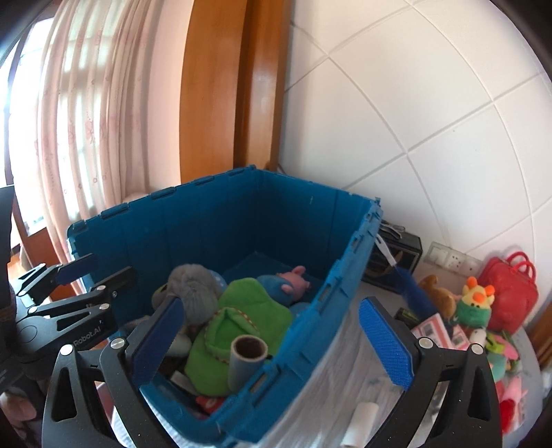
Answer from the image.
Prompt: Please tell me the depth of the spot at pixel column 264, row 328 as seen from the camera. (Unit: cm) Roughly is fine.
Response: approximately 33 cm

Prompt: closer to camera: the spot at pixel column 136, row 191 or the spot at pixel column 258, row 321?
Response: the spot at pixel column 258, row 321

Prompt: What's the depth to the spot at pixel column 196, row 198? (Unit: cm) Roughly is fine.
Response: approximately 48 cm

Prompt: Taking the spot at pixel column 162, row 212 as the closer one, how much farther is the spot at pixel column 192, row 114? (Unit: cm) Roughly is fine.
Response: approximately 27 cm

